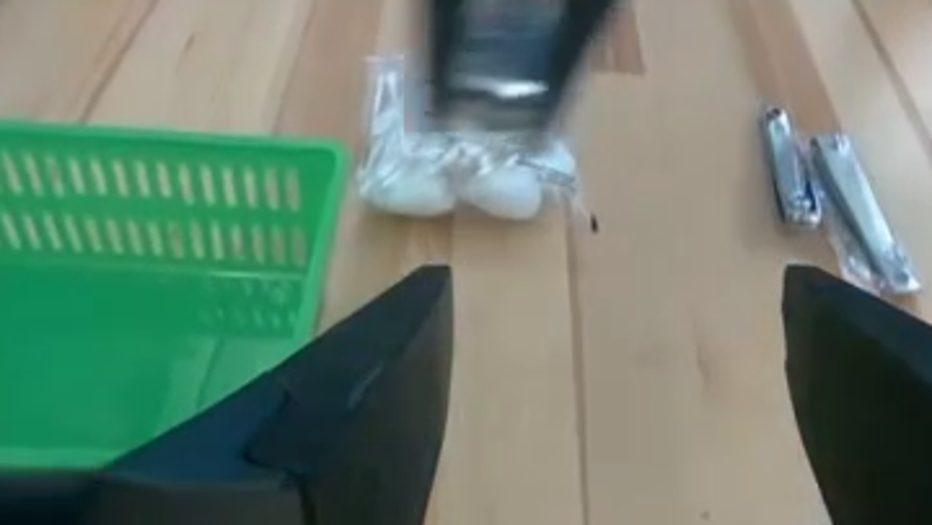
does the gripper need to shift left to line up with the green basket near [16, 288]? Yep
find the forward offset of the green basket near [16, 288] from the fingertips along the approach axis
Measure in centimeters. 15.5 centimetres
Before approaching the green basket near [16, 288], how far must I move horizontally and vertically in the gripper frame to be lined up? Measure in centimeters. Left: 19.5 centimetres, then down: 8.7 centimetres
